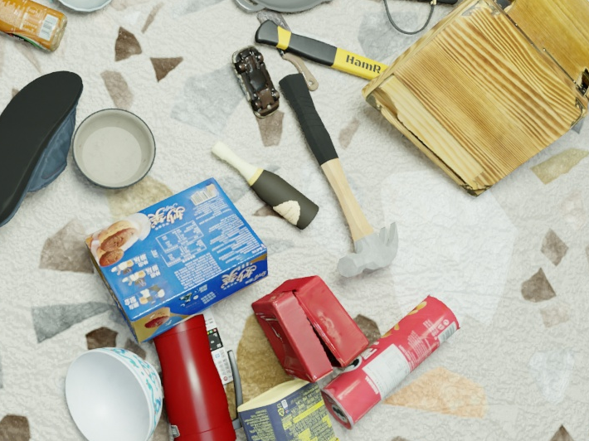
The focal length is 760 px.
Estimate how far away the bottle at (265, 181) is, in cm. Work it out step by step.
Opposite edges: (214, 145), (312, 221)
Actual span across the view: about 18.6 cm
Span in the image = sqrt((312 - 214)^2 + (221 - 145)^2) = 124 px
Distance from the camera = focal length * actual span / span in the image = 760 * 18.6 / 124 = 114.0 cm
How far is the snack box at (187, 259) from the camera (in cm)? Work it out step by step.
Opposite edges: (110, 293), (244, 219)
Actual span across the view: about 21.1 cm
Span in the image = sqrt((244 - 110)^2 + (293 - 219)^2) = 153 px
Distance from the camera = focal length * actual span / span in the image = 760 * 21.1 / 153 = 104.8 cm
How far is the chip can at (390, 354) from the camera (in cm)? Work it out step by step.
Opposite edges: (330, 414), (450, 309)
Actual span across the view: about 23.8 cm
Span in the image = sqrt((450 - 330)^2 + (414 - 309)^2) = 159 px
Distance from the camera = focal length * actual span / span in the image = 760 * 23.8 / 159 = 113.8 cm
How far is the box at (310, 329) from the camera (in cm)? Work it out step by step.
Opposite edges: (285, 280), (343, 367)
Actual span across the view: about 14.6 cm
Span in the image = sqrt((343 - 285)^2 + (367 - 280)^2) = 105 px
Distance from the camera = focal length * actual span / span in the image = 760 * 14.6 / 105 = 105.7 cm
